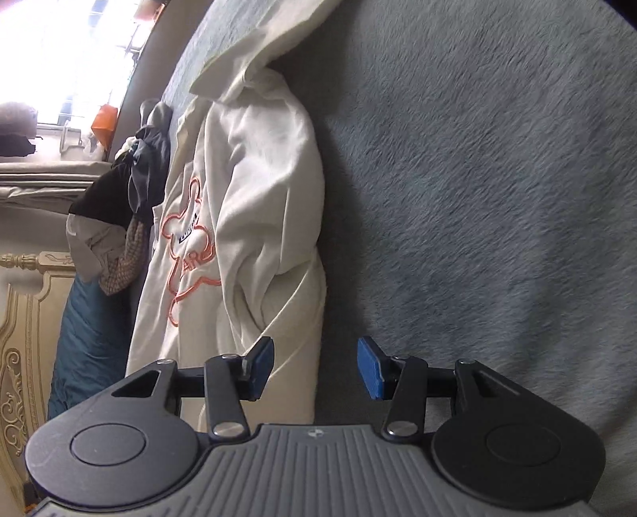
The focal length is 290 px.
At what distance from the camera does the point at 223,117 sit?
30.5 cm

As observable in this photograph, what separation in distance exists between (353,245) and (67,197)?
187.0 cm

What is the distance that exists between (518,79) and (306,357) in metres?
0.20

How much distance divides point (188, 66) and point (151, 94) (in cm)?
112.2

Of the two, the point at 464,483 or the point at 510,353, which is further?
the point at 510,353

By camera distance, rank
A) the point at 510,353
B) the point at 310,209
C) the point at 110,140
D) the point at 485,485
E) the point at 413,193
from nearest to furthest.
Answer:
the point at 485,485 → the point at 510,353 → the point at 413,193 → the point at 310,209 → the point at 110,140

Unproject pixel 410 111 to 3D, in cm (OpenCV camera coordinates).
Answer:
(5.3, -9.2, 14.6)

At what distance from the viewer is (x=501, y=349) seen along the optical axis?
0.378ft

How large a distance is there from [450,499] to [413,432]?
0.02 metres

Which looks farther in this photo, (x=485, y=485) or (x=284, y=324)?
(x=284, y=324)

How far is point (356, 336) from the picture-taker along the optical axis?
0.18 meters

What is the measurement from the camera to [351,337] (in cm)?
18.1

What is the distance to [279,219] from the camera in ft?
0.64

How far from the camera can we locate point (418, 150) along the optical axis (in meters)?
0.14

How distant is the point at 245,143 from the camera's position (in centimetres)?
25.7

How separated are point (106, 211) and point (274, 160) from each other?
67.9 cm

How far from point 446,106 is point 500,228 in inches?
2.79

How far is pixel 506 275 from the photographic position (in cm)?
11.4

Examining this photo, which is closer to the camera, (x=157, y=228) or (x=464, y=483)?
(x=464, y=483)

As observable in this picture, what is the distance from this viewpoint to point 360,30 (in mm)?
167

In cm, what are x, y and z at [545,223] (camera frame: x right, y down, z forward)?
(9.8, -2.1, 9.9)

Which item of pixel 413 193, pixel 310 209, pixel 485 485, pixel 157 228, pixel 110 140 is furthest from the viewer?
pixel 110 140

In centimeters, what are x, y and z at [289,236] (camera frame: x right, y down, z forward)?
(-1.7, -2.3, 18.8)
